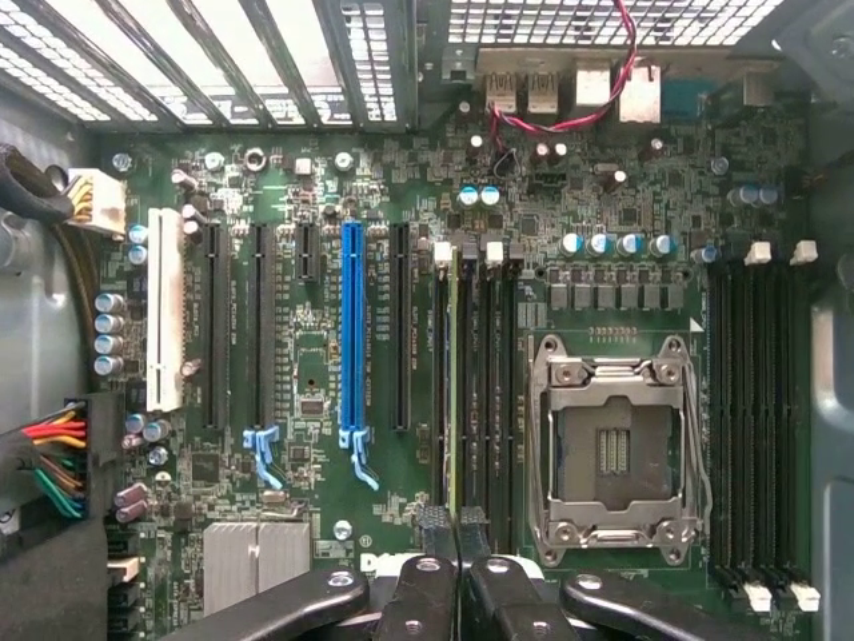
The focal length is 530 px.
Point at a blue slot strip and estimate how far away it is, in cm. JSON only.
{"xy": [354, 437], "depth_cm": 22.4}
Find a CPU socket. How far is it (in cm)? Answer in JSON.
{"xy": [615, 473], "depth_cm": 23.6}
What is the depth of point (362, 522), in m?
0.237
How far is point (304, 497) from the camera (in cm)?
23.7
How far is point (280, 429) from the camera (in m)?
0.238
